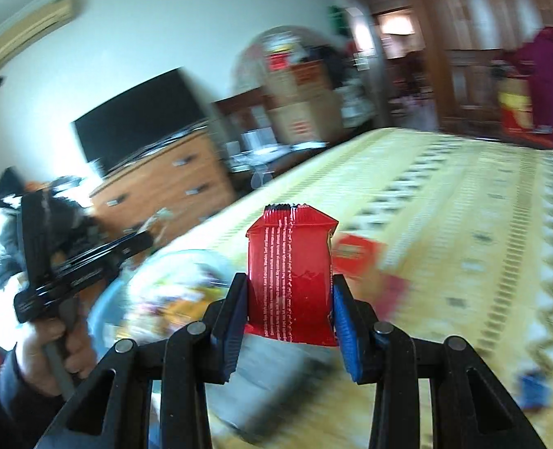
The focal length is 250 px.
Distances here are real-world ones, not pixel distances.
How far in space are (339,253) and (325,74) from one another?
1.801 m

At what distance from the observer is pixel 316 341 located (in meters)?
0.104

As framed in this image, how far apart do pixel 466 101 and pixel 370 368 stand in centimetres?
201.1

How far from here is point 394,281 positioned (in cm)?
43.9

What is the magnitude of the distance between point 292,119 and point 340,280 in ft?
5.676

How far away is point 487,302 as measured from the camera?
318 millimetres

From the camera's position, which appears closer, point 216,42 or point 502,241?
point 502,241

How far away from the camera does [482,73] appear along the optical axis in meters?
1.014

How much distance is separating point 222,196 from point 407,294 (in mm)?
1239

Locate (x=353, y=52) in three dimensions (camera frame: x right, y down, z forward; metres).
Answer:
(0.699, -1.615, 1.864)

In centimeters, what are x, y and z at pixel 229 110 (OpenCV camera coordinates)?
(-34.9, -82.0, 166.3)

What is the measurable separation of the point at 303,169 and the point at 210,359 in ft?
3.265

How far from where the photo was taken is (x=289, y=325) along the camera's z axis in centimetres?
10.7

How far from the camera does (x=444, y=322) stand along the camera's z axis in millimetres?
337

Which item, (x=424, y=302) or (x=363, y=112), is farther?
(x=363, y=112)

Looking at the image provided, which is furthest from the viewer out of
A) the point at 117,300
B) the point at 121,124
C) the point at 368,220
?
the point at 121,124

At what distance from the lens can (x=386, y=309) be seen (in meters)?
0.397

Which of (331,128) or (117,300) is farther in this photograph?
(331,128)

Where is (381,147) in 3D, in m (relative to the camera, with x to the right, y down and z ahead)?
(0.460, -0.337, 0.995)

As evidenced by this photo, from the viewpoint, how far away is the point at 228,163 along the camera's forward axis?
159.8 cm

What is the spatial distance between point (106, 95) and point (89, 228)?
88.0cm

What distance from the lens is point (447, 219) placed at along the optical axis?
52.5cm

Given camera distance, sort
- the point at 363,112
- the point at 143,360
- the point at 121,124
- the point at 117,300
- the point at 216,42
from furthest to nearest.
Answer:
the point at 363,112 > the point at 216,42 > the point at 121,124 > the point at 117,300 > the point at 143,360
